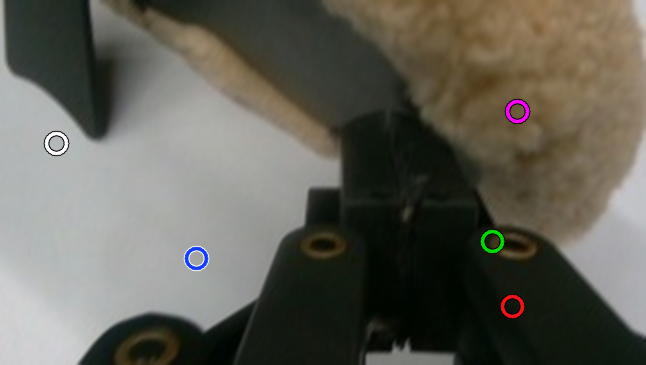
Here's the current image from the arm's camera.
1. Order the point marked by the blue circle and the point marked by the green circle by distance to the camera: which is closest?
the point marked by the green circle
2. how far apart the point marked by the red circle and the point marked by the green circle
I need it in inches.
around 0.5 inches
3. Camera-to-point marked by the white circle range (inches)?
around 7.0 inches
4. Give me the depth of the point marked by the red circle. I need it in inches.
around 2.4 inches
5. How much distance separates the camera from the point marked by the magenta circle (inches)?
around 2.5 inches
